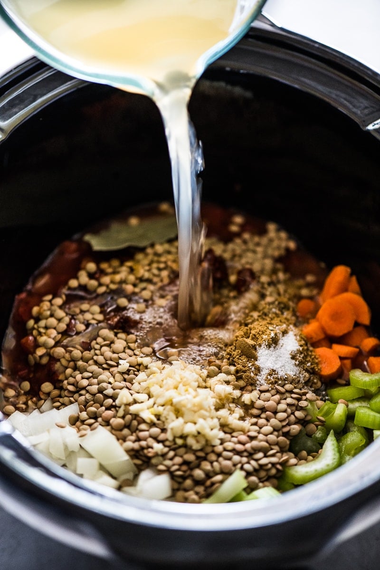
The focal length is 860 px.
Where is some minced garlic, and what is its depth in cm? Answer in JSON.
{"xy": [185, 402], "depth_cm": 38.1}
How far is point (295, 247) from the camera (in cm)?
49.6
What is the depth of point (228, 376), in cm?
40.9
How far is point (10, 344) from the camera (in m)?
0.447
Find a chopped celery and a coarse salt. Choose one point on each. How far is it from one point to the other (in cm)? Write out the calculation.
Chopped celery: pixel (316, 464), depth ≈ 38.3 cm
Coarse salt: pixel (278, 358), depth ≈ 41.5 cm
Offset across the image ≈ 4.6 cm
Depth offset = 41.5 − 38.3 = 3.2 cm
Total distance = √(offset across the image² + depth offset²) = √(4.6² + 3.2²) = 5.6 cm
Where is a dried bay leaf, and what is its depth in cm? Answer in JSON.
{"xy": [133, 233], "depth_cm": 49.2}
